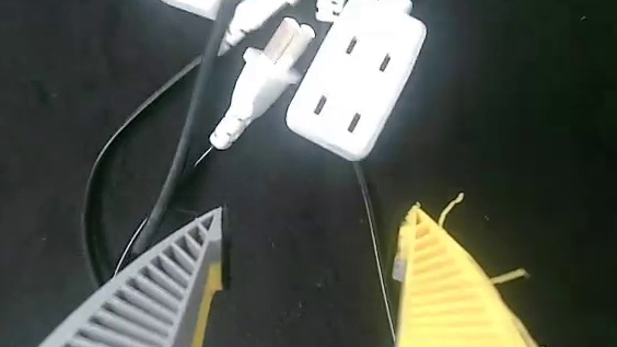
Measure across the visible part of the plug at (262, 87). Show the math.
Actual size ≈ 1.5 cm
Endpoints: (244, 68), (275, 100)
Apparent size = √((275 - 244)² + (100 - 68)²) = 45 px
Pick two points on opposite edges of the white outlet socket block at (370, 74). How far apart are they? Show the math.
Actual size ≈ 2.7 cm
Endpoints: (320, 49), (400, 89)
Apparent size = √((400 - 320)² + (89 - 49)²) = 89 px
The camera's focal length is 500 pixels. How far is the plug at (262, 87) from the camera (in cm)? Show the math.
Depth = focal length × actual size / apparent size = 500 × 1.5 / 45 = 16.7 cm
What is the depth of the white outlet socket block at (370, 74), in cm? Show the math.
Depth = focal length × actual size / apparent size = 500 × 2.7 / 89 = 15.2 cm
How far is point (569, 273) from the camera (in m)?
0.159
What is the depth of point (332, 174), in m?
0.177
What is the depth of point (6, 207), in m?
0.210
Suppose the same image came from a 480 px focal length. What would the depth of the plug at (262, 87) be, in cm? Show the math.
Depth = focal length × actual size / apparent size = 480 × 1.5 / 45 = 16.0 cm
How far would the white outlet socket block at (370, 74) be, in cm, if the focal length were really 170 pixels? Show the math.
Depth = focal length × actual size / apparent size = 170 × 2.7 / 89 = 5.2 cm
